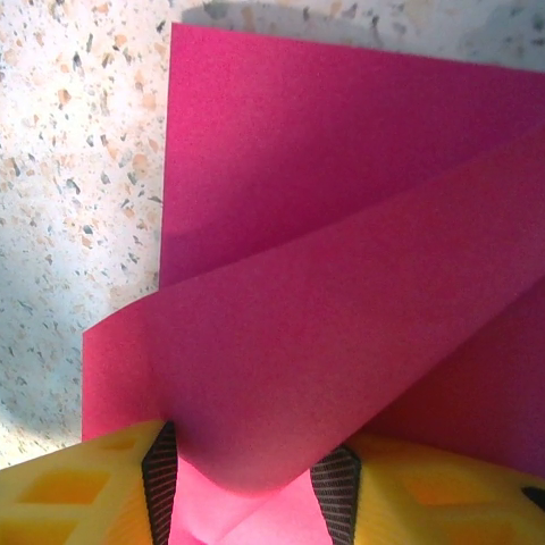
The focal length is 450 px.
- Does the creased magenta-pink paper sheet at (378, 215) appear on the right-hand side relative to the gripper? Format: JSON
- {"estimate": true}
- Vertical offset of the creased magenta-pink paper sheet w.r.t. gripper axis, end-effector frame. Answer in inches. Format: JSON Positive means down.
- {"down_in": -2.1}
